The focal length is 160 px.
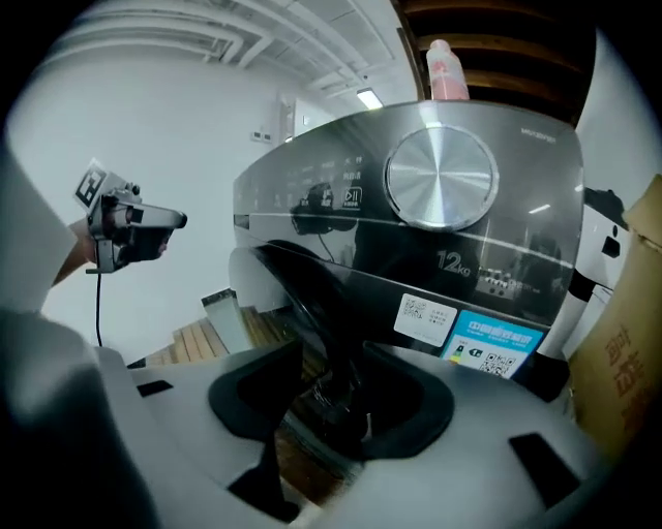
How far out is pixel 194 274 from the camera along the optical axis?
1.066m

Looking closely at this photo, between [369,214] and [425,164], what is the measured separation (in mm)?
50

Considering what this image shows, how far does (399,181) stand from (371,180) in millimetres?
26

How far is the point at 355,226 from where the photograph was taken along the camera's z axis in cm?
12.0

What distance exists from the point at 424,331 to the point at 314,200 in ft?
0.471

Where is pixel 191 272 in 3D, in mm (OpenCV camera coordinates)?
(-1153, 51, 1043)

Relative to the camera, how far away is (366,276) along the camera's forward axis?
4.89 inches

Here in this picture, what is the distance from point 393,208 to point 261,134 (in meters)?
1.759

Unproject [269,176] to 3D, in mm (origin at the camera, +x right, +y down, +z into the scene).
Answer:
(-85, -124, 190)

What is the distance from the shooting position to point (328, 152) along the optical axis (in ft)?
0.392

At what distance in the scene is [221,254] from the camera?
48.26 inches

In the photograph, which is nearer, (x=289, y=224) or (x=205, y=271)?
(x=289, y=224)

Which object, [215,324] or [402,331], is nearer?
[402,331]

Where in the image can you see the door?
[306,293]

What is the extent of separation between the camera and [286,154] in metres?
0.158

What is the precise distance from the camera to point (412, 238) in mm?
95

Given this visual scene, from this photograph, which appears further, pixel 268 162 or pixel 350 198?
pixel 268 162

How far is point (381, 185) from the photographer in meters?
0.098
